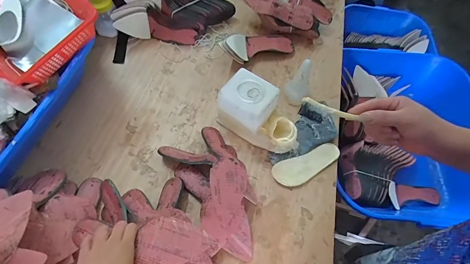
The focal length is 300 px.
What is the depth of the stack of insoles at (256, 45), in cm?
85.5
